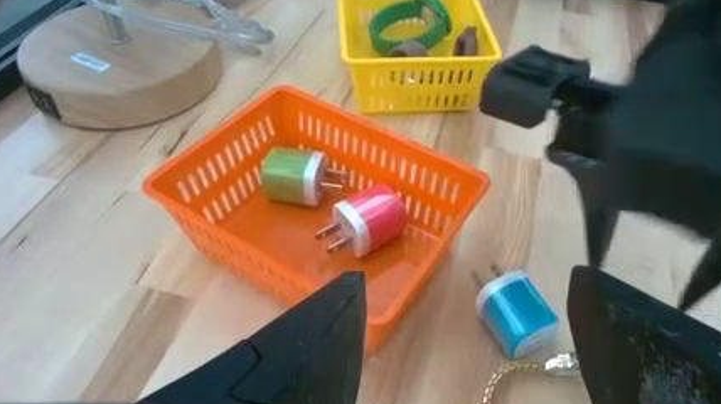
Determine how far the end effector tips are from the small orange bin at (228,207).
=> 0.261 m
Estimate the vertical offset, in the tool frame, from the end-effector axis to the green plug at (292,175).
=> down: 0.047 m
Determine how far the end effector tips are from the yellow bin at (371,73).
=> 0.303 m
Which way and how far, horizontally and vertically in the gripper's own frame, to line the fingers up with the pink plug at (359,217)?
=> left: 0.048 m; down: 0.062 m
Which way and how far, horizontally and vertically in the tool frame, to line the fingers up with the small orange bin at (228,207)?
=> left: 0.132 m; down: 0.066 m
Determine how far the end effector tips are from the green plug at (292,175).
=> 0.243 m
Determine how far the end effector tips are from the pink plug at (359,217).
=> 0.204 m
